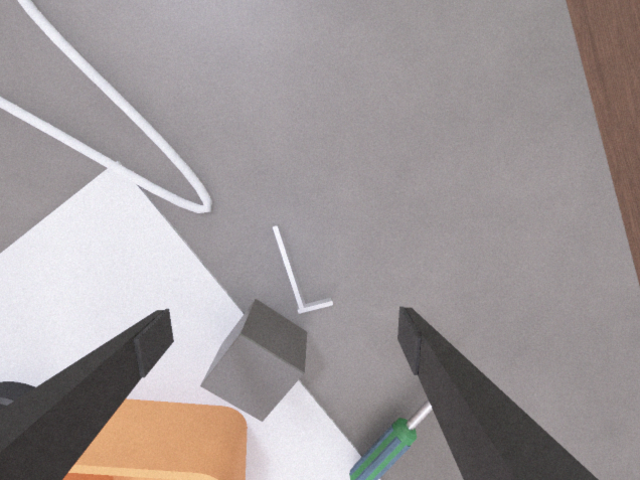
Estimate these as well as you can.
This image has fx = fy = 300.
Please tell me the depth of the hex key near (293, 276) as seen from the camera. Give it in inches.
9.3 inches.
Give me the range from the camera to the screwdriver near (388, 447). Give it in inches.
10.3 inches.
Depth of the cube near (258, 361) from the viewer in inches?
7.9 inches.
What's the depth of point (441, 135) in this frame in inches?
8.5 inches.
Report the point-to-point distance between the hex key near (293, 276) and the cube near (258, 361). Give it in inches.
2.6 inches.
